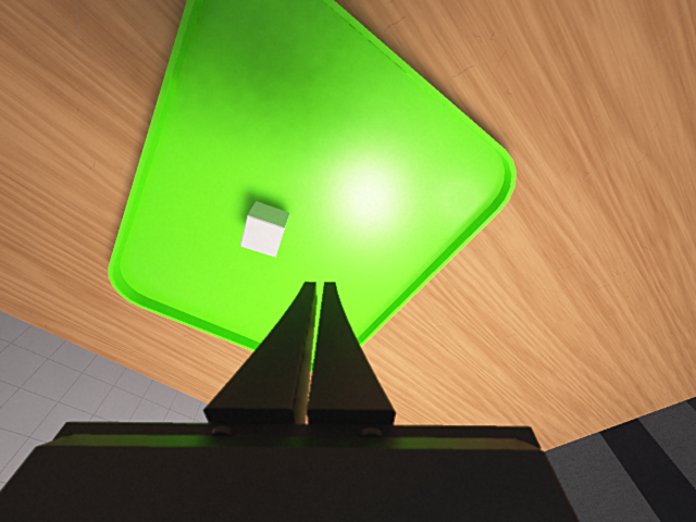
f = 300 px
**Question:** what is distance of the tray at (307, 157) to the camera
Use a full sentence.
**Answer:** The tray at (307, 157) lies at roughly 8.1 inches from the camera.

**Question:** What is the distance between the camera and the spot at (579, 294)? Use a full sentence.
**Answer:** The image puts the spot at (579, 294) at a depth of 11.1 inches.

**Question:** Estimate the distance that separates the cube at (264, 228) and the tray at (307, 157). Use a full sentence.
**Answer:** The real-world distance between the cube at (264, 228) and the tray at (307, 157) is approximately 2.2 inches.

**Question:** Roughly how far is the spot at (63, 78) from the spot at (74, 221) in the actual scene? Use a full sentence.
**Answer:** A string stretched from the spot at (63, 78) to the spot at (74, 221) would measure 4.0 inches.

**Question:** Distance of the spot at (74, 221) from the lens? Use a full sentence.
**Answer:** The z-distance from the camera to the spot at (74, 221) is 9.1 inches.

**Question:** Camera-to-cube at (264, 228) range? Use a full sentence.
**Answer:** From the lens, the cube at (264, 228) is about 8.1 inches away.

